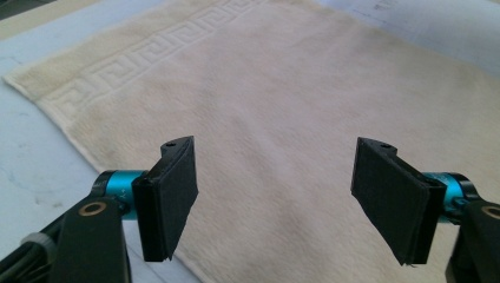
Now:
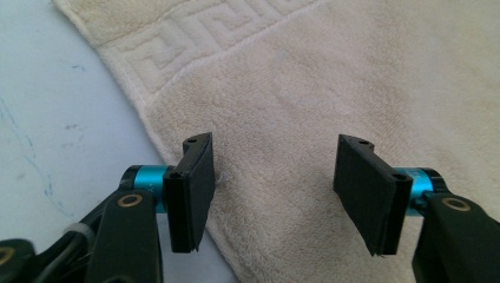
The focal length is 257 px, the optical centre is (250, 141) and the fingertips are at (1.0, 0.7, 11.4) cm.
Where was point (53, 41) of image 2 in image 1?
[5, 102]
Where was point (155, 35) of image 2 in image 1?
[71, 88]
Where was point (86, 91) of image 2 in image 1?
[30, 125]
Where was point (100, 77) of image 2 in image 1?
[38, 116]
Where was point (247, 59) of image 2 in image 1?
[127, 92]
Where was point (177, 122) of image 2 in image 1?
[85, 130]
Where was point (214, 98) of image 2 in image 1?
[106, 115]
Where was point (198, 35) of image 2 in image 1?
[98, 84]
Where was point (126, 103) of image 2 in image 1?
[55, 127]
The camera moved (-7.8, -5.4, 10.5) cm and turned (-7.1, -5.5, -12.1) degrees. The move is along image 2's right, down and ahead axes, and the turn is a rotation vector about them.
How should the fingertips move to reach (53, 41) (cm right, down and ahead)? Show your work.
Same point in image 1: (5, 102)
Lens distortion: small
Corrected for the turn = (5, 102) rotated by (7.1, 5.5, 12.1) degrees = (56, 27)
Disparity in y = 27 - 41 = -14 px
Pixels from centre = 27 - 141 = -114 px
Depth = (focal length * move down - pixels from centre * move ahead) / disparity = (257 * (-5.4) - (-114) * 10.5) / (-14) = (-1387.8 - (-1197)) / (-14) = -190.8 / (-14) = 13.6 cm
Right of the camera = (x - centre x) * depth / focal length = (53 - 250) * 13.6 / 257 = -10.4 cm
Down from the camera = (y - centre y) * depth / focal length = (41 - 141) * 13.6 / 257 = -5.3 cm
Offset = (right, down, depth) - fingertips = (-10.4, -5.3, 13.6) - (1.0, 0.7, 11.4) = (-11.4, -6.0, 2.2) cm
If I closed now, would that point be between the fingertips? no
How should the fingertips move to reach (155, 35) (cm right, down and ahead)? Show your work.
Same point in image 1: (71, 88)
Lens distortion: small, but the parallax is too slight for a reliable depth
Depth ~ 14.5 cm
Right of the camera = (x - centre x) * depth / focal length = (155 - 250) * 14.5 / 257 = -5.4 cm
Down from the camera = (y - centre y) * depth / focal length = (35 - 141) * 14.5 / 257 = -6.0 cm
Offset = (right, down, depth) - fingertips = (-5.4, -6.0, 14.5) - (1.0, 0.7, 11.4) = (-6.4, -6.7, 3.1) cm
If I closed now, would that point be between the fingertips? no
